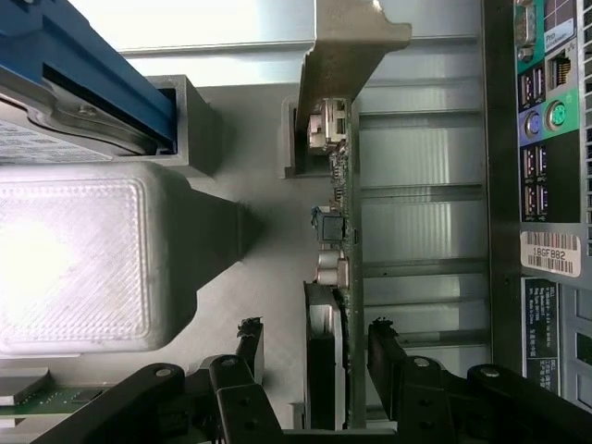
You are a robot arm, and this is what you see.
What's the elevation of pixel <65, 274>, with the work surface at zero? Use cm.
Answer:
about 14.1 cm
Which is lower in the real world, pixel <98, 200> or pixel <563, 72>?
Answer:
pixel <563, 72>
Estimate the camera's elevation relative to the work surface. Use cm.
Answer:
about 19.3 cm
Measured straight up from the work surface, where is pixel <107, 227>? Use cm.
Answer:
about 14.2 cm
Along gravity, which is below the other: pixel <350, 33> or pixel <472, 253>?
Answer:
pixel <472, 253>
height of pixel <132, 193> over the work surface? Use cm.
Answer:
about 14.1 cm
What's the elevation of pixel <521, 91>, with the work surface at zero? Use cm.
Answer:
about 2.1 cm
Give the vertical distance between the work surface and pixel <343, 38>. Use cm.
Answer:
about 12.2 cm
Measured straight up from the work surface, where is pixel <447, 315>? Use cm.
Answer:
about 0.0 cm
